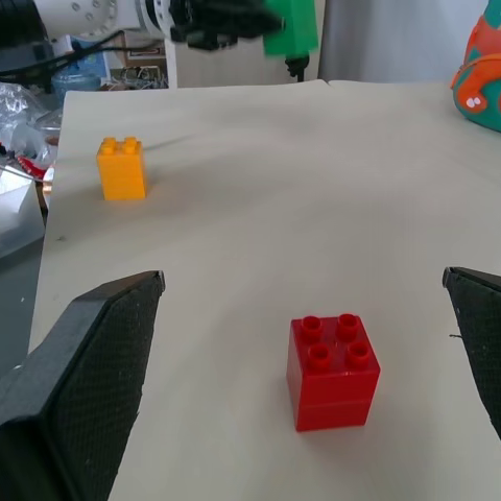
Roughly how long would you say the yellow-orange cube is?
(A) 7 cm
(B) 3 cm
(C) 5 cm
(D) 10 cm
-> (C) 5 cm
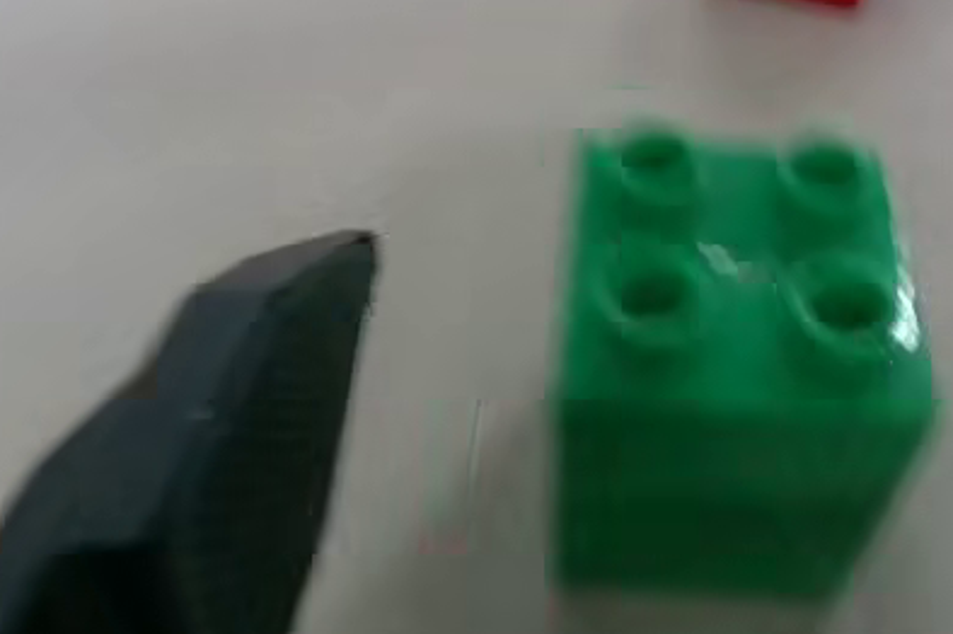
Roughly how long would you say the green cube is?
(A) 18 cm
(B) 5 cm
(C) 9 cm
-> (B) 5 cm
